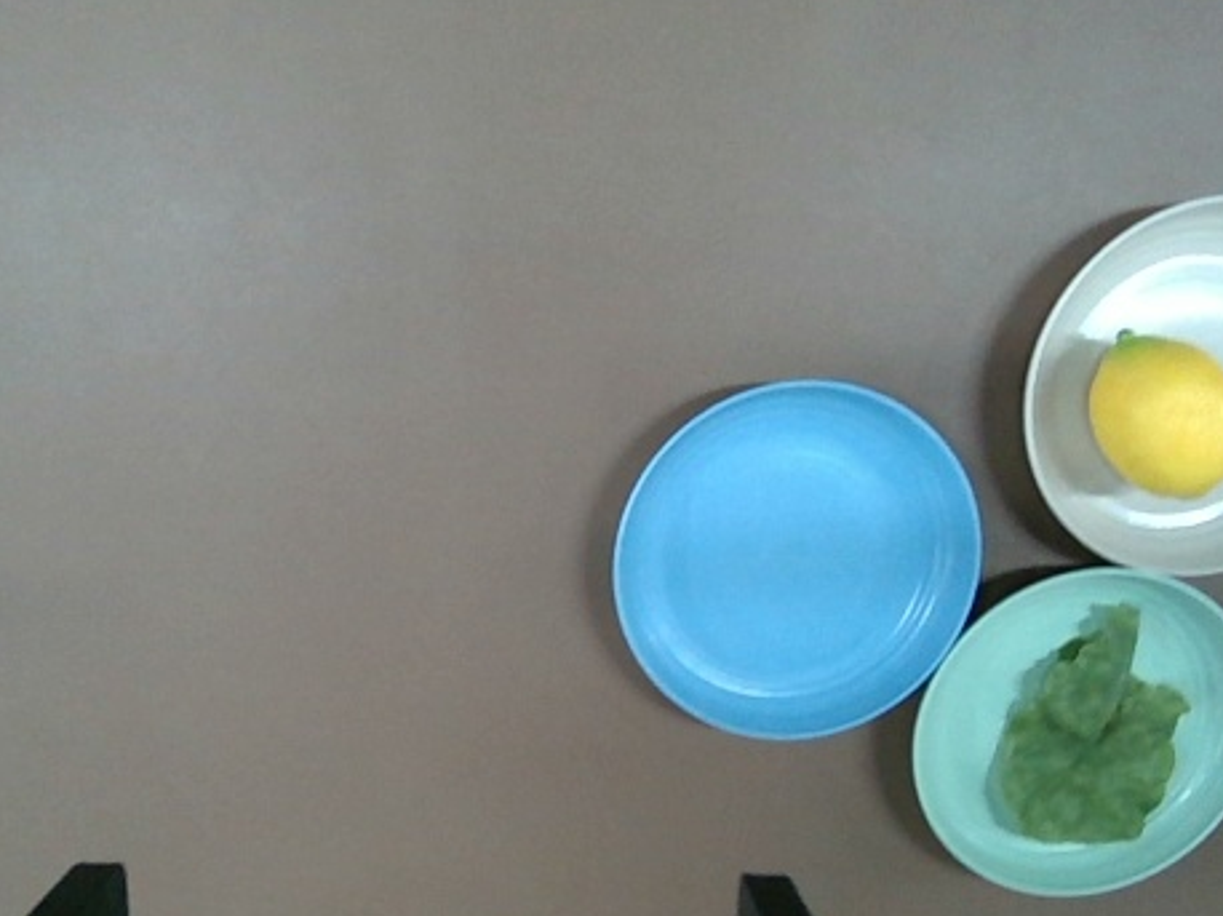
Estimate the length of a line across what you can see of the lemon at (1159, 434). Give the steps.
Physical span ≈ 7.1 cm
Edges: (1135, 484), (1202, 350)
Span in the image = √((1202 - 1135)² + (484 - 350)²) = 150 px
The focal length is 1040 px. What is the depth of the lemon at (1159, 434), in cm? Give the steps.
Distance from the camera = focal length × physical span / span in the image = 1040 × 7.1 / 150 = 49.2 cm
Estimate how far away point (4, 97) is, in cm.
51.7
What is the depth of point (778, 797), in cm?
60.9
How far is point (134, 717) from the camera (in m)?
0.593
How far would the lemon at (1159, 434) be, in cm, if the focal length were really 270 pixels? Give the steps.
Distance from the camera = focal length × physical span / span in the image = 270 × 7.1 / 150 = 12.8 cm
